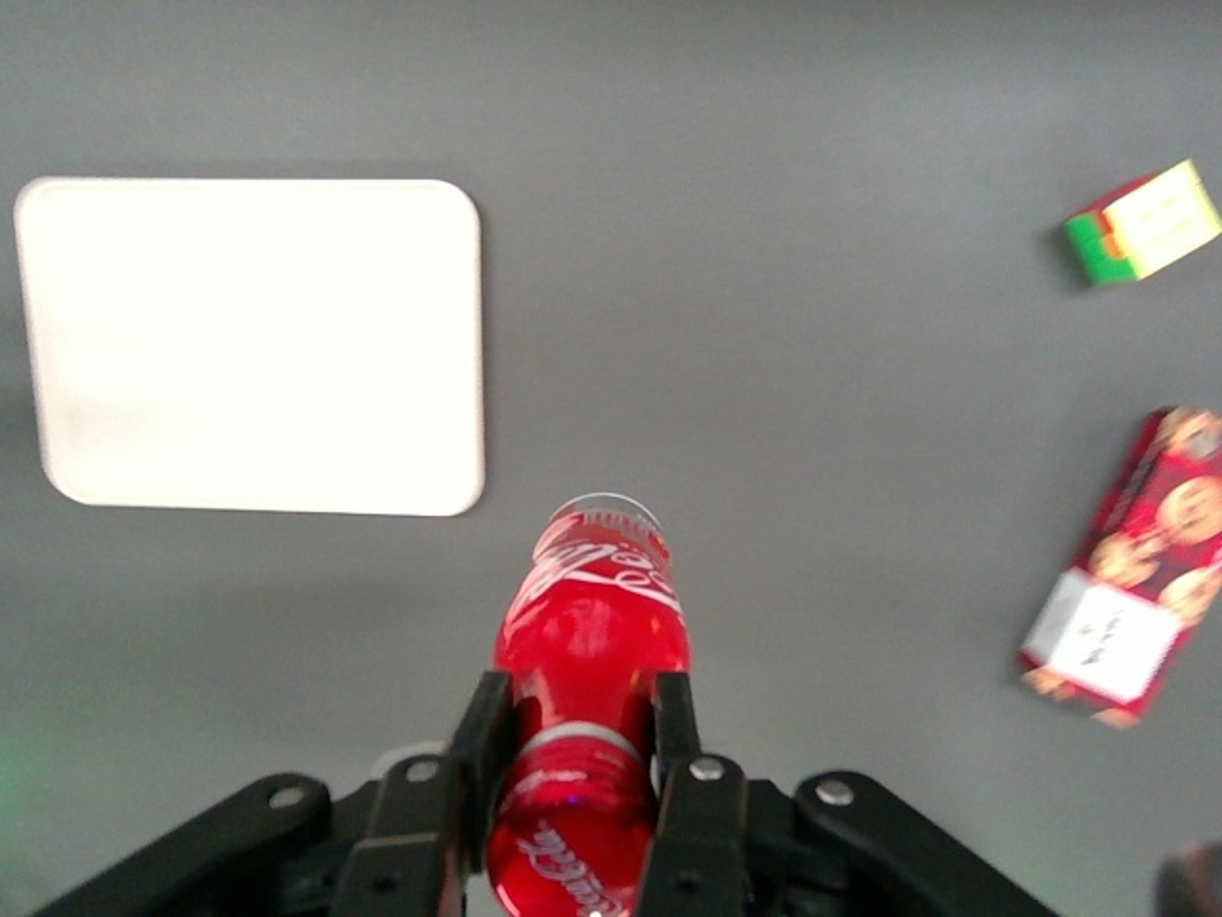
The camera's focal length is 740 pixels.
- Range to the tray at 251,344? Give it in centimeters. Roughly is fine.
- 60 centimeters from the camera.
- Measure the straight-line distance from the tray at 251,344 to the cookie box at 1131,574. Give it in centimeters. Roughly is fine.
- Approximately 72 centimeters.
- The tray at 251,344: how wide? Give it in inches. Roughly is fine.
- I'd estimate 11 inches.
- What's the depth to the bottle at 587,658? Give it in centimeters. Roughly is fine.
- Roughly 16 centimeters.
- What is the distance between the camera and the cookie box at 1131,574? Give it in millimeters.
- Close to 556 millimeters.
